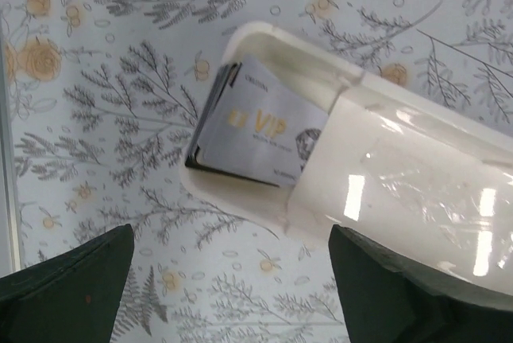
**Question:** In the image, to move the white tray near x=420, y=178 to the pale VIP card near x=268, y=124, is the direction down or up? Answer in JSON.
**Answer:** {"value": "up"}

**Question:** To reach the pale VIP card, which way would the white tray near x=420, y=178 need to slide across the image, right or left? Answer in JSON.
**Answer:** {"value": "left"}

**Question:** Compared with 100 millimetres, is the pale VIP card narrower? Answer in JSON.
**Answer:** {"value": true}

